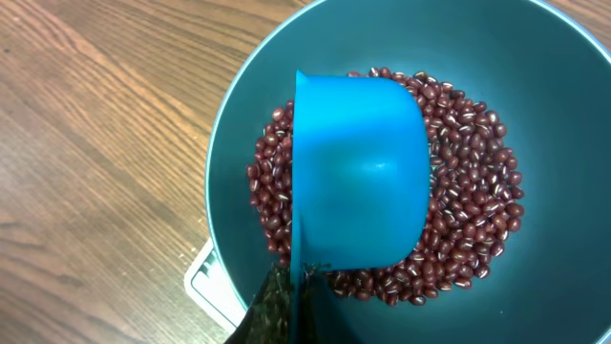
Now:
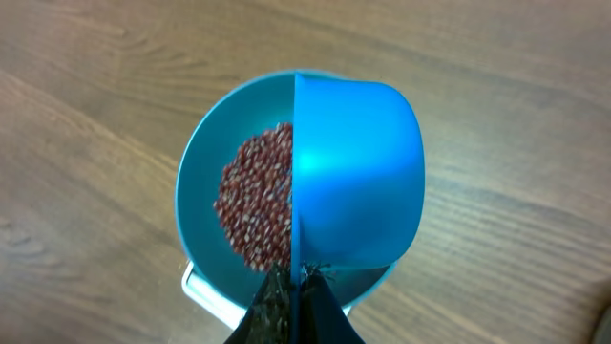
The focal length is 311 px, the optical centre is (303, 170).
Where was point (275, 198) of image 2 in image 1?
hidden
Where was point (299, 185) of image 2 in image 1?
moved
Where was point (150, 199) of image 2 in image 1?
[148, 155]
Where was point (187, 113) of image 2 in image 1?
[213, 42]
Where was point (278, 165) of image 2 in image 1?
hidden
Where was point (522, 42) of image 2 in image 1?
out of view
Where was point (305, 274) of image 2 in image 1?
on the gripper
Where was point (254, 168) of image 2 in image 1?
hidden
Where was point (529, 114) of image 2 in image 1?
out of view
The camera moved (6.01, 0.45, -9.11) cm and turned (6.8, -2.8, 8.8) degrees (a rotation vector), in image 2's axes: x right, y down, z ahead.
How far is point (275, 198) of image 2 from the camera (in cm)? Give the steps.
Match in image 1: hidden, so can't triangulate
Depth ≈ 25.7 cm
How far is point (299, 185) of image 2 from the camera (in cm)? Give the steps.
Match in image 1: it moved, so can't triangulate
Depth ≈ 9.8 cm
